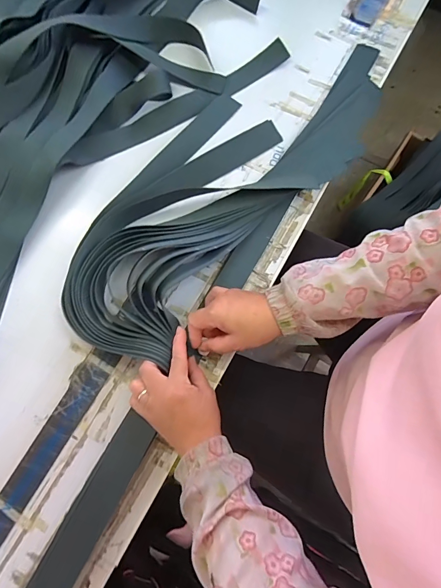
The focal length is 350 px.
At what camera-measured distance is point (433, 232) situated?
34.5 cm

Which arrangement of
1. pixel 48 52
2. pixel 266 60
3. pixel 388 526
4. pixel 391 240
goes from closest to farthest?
1. pixel 388 526
2. pixel 391 240
3. pixel 48 52
4. pixel 266 60

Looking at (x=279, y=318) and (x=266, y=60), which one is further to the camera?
(x=266, y=60)

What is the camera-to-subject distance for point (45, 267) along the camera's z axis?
20.92 inches

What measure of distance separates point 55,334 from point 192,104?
424 millimetres

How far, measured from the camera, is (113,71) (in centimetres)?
57.7

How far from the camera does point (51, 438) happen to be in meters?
0.456

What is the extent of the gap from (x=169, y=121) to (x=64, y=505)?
574 mm

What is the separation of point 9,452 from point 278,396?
0.374 m

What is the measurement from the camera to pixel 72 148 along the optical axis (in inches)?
21.03

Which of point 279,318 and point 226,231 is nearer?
point 279,318

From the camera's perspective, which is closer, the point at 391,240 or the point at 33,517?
the point at 391,240

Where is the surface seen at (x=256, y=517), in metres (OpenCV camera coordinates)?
(0.036, 0.220, 0.344)

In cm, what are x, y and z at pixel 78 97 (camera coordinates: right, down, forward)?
(-22.7, -31.3, 55.7)

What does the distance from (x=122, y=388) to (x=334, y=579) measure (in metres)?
0.487

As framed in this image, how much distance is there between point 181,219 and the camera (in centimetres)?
51.8

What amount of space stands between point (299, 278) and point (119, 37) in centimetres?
48.7

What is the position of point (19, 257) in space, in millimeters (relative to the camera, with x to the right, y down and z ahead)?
(-305, -55, 529)

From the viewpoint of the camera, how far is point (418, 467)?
9.51 inches

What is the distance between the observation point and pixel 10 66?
0.507 m

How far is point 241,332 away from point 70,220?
338 mm

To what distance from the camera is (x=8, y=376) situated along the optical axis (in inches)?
18.73

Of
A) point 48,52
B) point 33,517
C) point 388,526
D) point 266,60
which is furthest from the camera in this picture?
point 266,60
